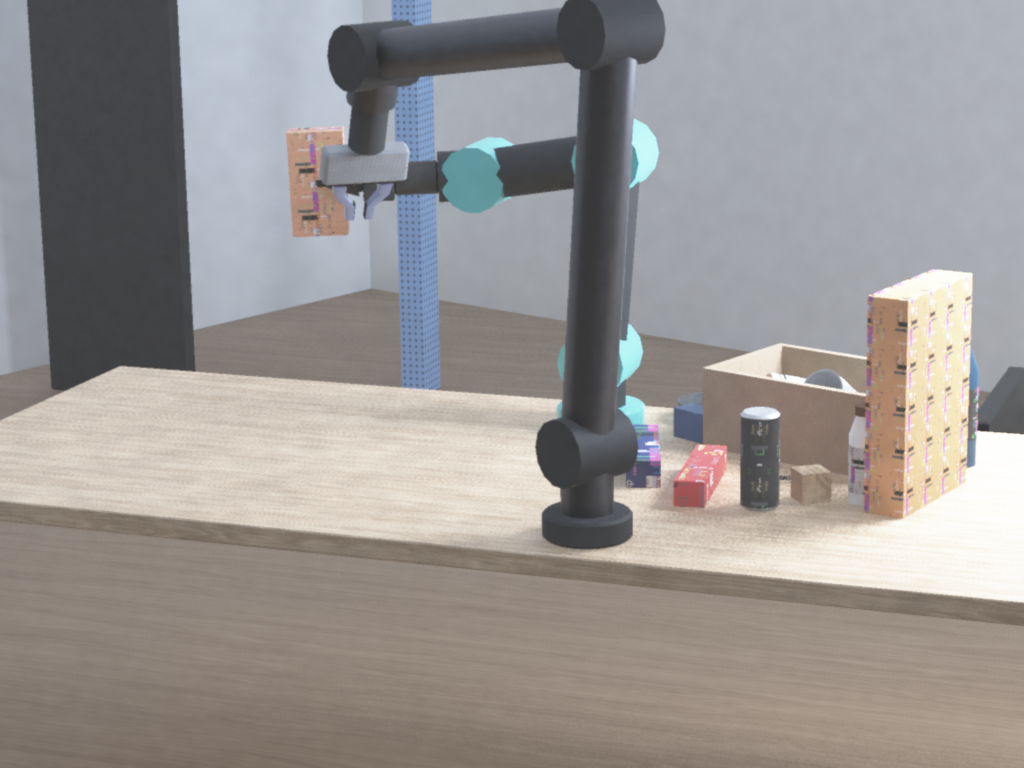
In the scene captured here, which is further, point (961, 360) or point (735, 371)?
point (735, 371)

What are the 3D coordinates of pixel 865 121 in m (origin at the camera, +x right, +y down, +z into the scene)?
(0.937, -0.696, 6.419)

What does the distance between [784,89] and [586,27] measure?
3713mm

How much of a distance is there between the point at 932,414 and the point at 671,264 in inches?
145.76

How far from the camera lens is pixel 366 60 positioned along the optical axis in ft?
10.619

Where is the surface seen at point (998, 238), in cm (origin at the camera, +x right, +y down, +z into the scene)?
(125.0, -37.4, 622.3)

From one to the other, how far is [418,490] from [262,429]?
1.402ft

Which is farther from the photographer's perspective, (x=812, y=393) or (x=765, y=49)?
(x=765, y=49)

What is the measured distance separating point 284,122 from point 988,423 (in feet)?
10.448

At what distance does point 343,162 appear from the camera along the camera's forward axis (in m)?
3.371

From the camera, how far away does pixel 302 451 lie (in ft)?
11.798

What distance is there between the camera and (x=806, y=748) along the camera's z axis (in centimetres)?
402.2

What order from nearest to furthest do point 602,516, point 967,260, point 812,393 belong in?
point 602,516
point 812,393
point 967,260

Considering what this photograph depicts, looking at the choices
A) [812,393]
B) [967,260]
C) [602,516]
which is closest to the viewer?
[602,516]

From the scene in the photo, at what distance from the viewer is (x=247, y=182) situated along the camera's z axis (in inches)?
286.85

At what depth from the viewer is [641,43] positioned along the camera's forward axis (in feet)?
9.678

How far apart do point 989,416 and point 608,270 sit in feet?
6.488

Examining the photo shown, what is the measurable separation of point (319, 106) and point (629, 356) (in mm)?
3974

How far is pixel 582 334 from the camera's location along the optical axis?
3.060 meters

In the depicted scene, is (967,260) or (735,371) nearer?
(735,371)

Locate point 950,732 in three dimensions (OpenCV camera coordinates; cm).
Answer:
(73.9, 58.7, 407.9)

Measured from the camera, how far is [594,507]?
3124 millimetres

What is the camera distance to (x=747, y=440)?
10.643ft
